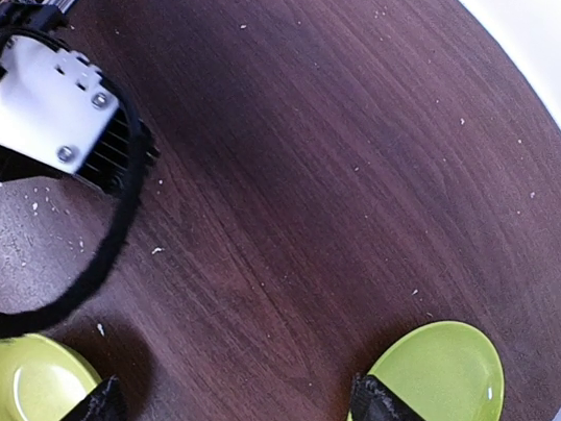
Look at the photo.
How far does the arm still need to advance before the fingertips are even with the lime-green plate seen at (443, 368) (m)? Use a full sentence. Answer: The fingertips would draw level with the lime-green plate seen at (443, 368) after a forward move of 0.096 m.
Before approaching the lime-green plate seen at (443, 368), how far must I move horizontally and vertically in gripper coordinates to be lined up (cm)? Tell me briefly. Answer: It's 16.4 cm to the right and 11.9 cm down.
